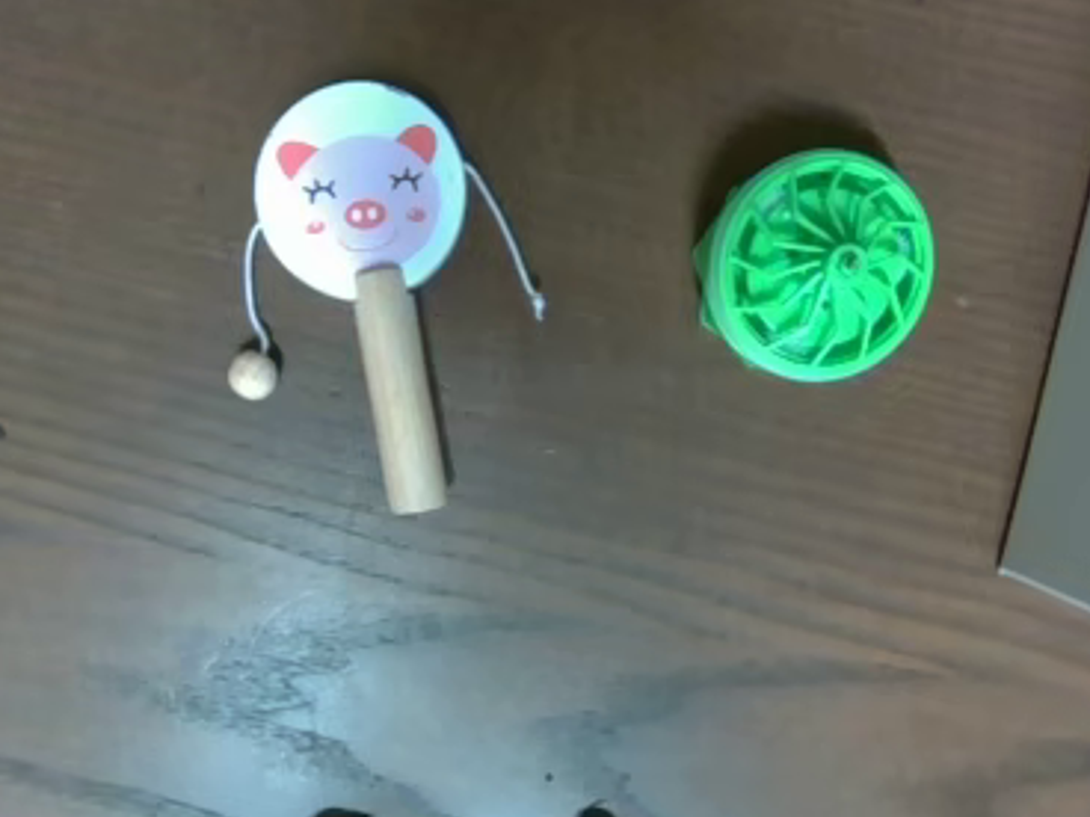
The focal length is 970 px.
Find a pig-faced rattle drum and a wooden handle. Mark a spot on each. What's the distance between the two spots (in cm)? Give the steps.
Pig-faced rattle drum: at (365, 173), depth: about 22.5 cm
Wooden handle: at (386, 300), depth: about 22.8 cm
Gap in the image plane: about 3.0 cm
Depth gap = 22.8 - 22.5 = 0.3 cm
Distance = sqrt(gap in the image plane^2 + depth gap^2) = sqrt(3.0^2 + 0.3^2) = 3.0 cm
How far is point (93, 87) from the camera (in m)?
0.230
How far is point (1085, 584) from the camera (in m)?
0.232
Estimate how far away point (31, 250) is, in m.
0.237
